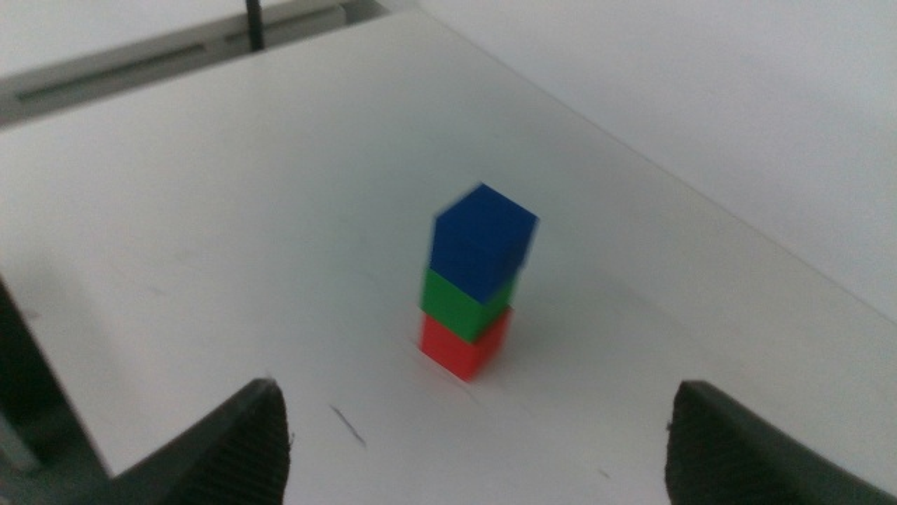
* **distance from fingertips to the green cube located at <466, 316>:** 329 mm
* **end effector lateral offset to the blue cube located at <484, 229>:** Right by 17 mm
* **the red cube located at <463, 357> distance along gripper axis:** 323 mm
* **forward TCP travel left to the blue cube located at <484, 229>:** 293 mm
